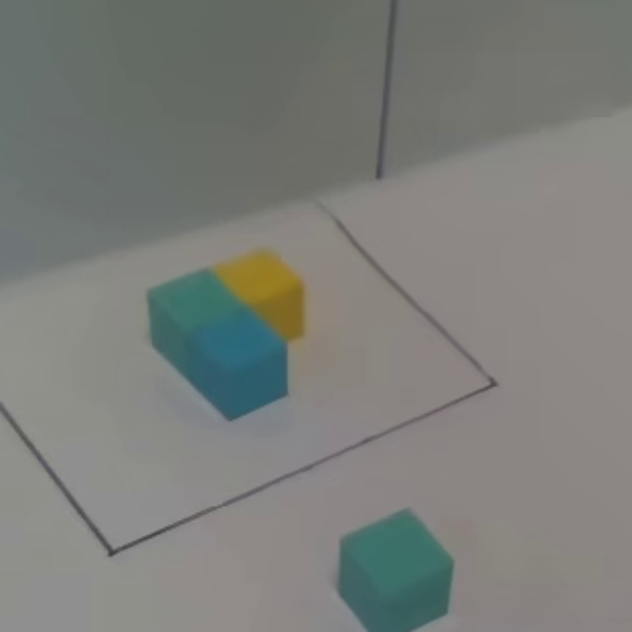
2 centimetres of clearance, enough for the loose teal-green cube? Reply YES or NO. NO
